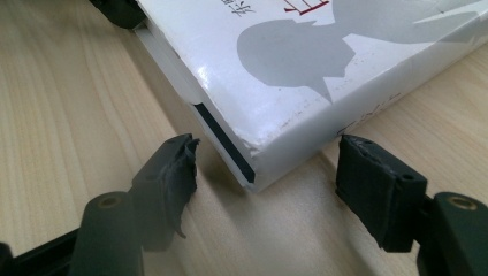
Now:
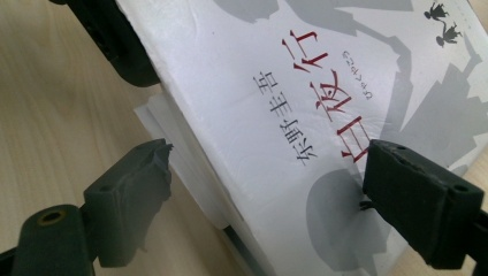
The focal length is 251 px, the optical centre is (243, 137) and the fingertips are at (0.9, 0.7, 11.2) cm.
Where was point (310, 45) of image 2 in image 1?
out of view
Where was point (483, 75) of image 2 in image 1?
out of view
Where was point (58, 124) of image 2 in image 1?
[51, 50]
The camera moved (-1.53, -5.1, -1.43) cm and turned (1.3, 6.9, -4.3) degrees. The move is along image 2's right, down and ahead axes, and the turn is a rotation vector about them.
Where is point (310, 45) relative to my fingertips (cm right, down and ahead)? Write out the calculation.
Same point in image 1: out of view, so can't triangulate
Estimated depth ≈ 10.5 cm
Right of the camera = (x - centre x) × depth / focal length = (310 - 243) × 10.5 / 251 = 2.8 cm
Down from the camera = (y - centre y) × depth / focal length = (45 - 137) × 10.5 / 251 = -3.8 cm
From the fingertips = (right, down, depth) - fingertips = (2.8, -3.8, 10.5) - (0.9, 0.7, 11.2) = (1.9, -4.5, -0.7) cm
Between the fingers? no
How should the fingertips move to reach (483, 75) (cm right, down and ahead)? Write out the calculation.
Same point in image 1: out of view, so can't triangulate
Estimated depth ≈ 15.4 cm
Right of the camera ≈ 14.9 cm
Down from the camera ≈ -3.9 cm
From the fingertips = (right, down, depth) - fingertips = (14.9, -3.9, 15.4) - (0.9, 0.7, 11.2) = (14.0, -4.6, 4.2) cm
Between the fingers? no
